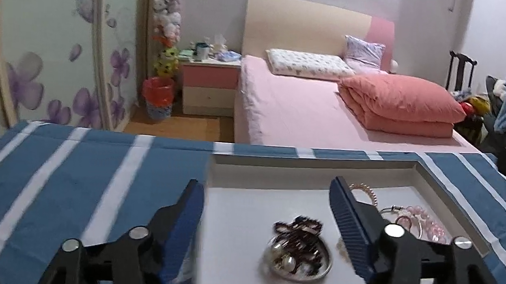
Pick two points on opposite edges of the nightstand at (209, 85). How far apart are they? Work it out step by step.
Real span ≈ 45.4 cm
Edges: (208, 115), (210, 58)
Span in the image = √((210 − 208)² + (115 − 58)²) = 57 px
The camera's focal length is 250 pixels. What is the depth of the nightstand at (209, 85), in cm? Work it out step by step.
Distance = focal length × real span / span in the image = 250 × 45.4 / 57 = 199.1 cm
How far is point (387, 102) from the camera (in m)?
1.12
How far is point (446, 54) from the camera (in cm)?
240.5
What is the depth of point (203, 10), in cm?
194.6
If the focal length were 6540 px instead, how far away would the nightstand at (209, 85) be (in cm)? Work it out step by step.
Distance = focal length × real span / span in the image = 6540 × 45.4 / 57 = 5209.1 cm
